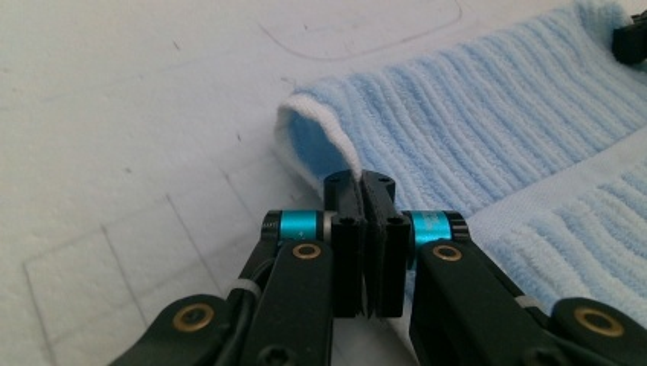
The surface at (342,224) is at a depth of 8 centimetres.
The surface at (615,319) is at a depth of 5 centimetres.
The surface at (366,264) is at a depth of 8 centimetres.
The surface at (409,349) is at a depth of 9 centimetres.
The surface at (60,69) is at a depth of 13 centimetres.
